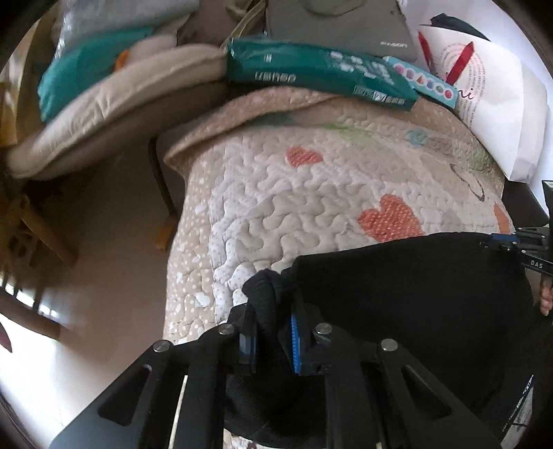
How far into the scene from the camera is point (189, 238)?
0.188 meters

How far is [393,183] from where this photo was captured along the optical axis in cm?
23.4

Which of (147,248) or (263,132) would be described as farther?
(147,248)

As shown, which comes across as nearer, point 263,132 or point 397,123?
point 263,132

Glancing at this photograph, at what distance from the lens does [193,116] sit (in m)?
0.256

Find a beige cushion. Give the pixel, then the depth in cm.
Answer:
(114, 104), 16.7 cm

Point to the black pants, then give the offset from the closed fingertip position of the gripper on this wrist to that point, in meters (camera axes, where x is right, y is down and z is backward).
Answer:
(408, 294), offset (0.109, 0.016, -0.012)

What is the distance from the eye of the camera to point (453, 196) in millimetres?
248

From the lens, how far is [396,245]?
16.3 cm

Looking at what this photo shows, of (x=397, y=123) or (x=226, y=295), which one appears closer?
(x=226, y=295)

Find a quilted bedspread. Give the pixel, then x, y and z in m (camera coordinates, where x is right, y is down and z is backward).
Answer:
(311, 193), at (0.036, -0.037, -0.202)

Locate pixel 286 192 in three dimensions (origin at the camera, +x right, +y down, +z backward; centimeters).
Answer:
(1.1, -3.8, -20.0)

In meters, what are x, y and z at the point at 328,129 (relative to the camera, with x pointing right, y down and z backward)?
(0.082, -0.154, -0.287)

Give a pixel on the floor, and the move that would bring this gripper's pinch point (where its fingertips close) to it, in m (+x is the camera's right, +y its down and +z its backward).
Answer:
[114,242], offset (-0.481, -0.004, -0.377)

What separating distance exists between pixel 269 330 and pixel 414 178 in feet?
0.907

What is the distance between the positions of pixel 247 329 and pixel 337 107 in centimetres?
34.0

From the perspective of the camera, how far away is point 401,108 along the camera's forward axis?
0.278 m

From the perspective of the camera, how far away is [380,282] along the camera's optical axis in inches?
5.77

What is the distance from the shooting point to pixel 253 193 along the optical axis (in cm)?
19.8

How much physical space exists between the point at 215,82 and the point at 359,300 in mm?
316

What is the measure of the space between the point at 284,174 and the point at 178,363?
7.54 inches
